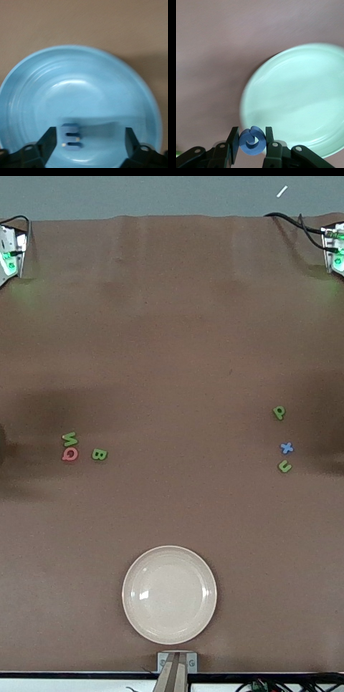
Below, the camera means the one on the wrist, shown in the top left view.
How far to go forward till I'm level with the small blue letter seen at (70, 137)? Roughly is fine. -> 0.01 meters in the pointing direction.
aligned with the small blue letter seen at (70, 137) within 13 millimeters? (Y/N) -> N
